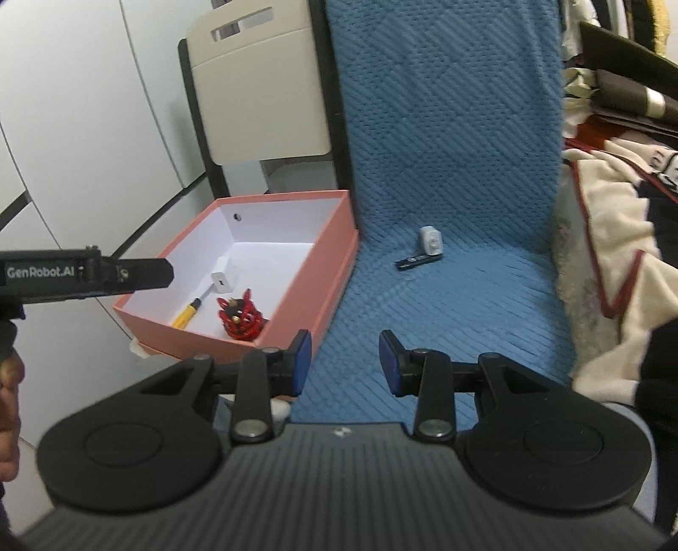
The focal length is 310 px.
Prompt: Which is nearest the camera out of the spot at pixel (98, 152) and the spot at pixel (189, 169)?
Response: the spot at pixel (98, 152)

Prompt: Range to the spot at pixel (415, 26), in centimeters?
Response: approx. 36.2 cm

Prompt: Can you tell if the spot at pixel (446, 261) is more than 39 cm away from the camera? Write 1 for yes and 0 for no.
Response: 1

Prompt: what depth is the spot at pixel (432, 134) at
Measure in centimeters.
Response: approx. 45.4 cm

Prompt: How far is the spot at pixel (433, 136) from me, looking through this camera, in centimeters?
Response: approx. 45.5 cm

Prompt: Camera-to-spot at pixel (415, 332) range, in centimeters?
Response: approx. 42.8 cm

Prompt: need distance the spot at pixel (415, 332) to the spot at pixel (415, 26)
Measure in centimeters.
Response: approx. 45.2 cm

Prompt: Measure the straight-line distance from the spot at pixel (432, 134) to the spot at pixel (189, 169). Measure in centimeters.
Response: approx. 61.7 cm

